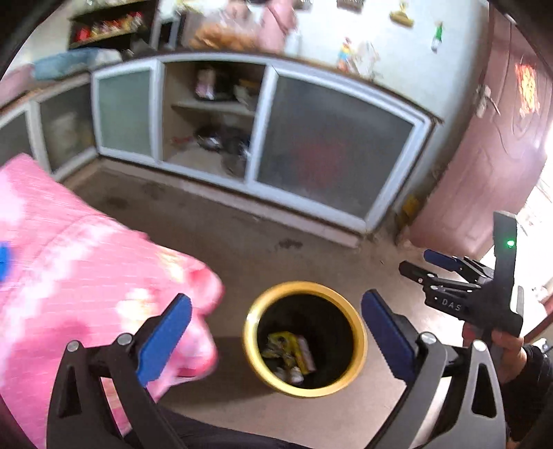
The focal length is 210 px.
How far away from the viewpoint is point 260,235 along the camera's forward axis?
972mm

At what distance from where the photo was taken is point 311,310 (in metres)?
0.536

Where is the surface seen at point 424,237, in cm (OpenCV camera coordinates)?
(91.5, 1.3, 108.3)

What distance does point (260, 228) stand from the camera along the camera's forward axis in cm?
100.5

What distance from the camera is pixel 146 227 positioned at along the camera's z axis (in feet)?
2.796

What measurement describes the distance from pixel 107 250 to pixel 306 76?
752 millimetres

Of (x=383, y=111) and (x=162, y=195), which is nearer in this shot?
(x=383, y=111)

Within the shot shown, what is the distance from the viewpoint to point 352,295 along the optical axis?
0.836 meters

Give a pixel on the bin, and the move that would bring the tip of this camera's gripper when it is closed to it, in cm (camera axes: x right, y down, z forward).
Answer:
(358, 345), offset (18.6, 21.7, 27.9)

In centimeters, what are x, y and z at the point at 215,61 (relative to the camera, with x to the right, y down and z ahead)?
(-32.3, -91.7, 81.3)

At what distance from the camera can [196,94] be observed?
3.046ft

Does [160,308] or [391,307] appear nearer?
[160,308]

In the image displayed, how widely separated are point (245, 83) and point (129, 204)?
2.934 feet

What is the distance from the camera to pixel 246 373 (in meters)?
0.542

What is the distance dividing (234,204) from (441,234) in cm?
128.4

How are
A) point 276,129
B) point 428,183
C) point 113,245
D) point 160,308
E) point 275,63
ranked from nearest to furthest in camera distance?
1. point 113,245
2. point 160,308
3. point 275,63
4. point 276,129
5. point 428,183

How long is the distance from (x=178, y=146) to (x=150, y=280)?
1.139 metres

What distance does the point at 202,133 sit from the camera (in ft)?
3.817
